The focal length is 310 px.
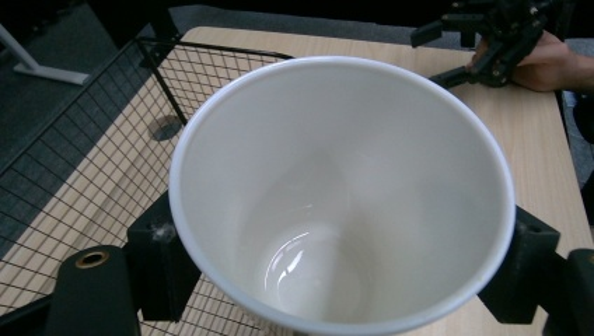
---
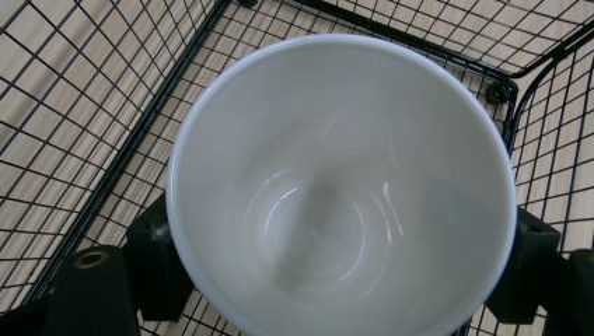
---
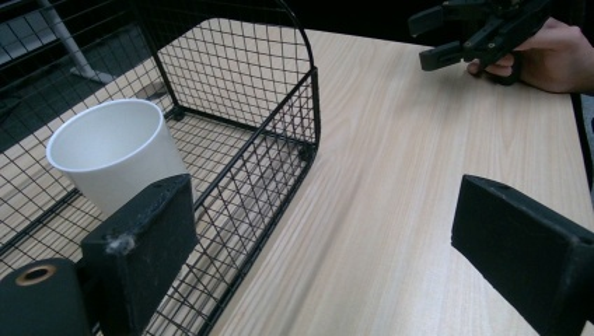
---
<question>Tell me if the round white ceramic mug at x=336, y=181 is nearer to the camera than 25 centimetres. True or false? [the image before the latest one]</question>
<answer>true</answer>
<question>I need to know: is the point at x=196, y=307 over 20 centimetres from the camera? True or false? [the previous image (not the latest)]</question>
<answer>false</answer>
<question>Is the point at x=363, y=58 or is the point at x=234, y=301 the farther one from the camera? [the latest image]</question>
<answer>the point at x=363, y=58</answer>
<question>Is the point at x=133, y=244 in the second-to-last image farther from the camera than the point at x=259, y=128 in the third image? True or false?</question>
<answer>false</answer>
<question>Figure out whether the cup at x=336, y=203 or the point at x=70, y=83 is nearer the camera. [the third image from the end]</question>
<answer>the cup at x=336, y=203</answer>
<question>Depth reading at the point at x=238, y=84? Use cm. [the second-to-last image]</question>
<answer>7.0 centimetres</answer>
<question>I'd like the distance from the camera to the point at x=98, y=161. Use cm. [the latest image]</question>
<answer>23.1 centimetres</answer>
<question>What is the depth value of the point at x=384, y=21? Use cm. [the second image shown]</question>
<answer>21.3 centimetres</answer>
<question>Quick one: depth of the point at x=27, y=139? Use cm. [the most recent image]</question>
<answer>38.0 centimetres</answer>
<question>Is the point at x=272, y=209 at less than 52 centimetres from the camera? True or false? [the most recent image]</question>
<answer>true</answer>
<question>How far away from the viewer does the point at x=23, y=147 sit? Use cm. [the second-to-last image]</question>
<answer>17.6 centimetres</answer>
